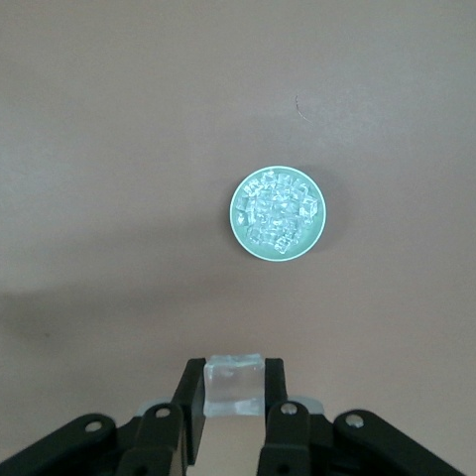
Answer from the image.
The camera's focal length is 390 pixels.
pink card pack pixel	no pink card pack visible
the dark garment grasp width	no dark garment in view
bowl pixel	column 239, row 221
